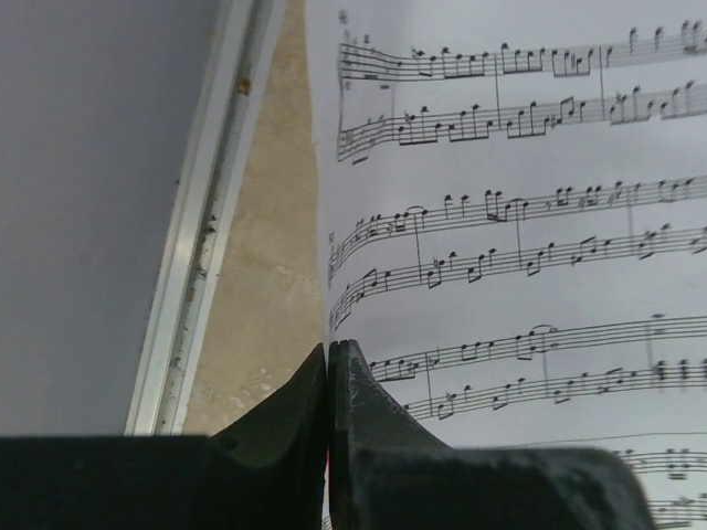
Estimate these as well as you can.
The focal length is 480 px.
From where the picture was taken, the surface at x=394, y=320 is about 183 mm away.
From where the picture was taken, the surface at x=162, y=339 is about 220 mm away.
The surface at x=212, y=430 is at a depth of 204 mm.
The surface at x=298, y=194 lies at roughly 194 mm from the camera.
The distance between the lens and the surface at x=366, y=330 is 183 mm.
